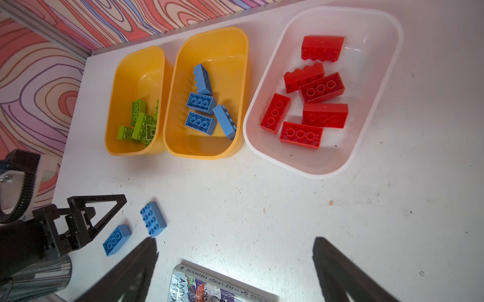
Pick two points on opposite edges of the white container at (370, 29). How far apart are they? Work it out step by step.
Physical size: about 16.4 cm
Edges: (269, 61), (375, 107)
Apparent size = sqrt((375 - 269)^2 + (107 - 61)^2) = 116 px
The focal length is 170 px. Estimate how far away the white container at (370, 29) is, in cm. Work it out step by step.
Distance from the camera = focal length * physical size / apparent size = 170 * 16.4 / 116 = 24.0 cm
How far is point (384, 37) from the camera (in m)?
0.24
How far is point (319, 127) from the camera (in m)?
0.27
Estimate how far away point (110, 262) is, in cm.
41.6
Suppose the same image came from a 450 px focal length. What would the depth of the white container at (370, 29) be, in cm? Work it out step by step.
Distance from the camera = focal length * physical size / apparent size = 450 * 16.4 / 116 = 63.6 cm
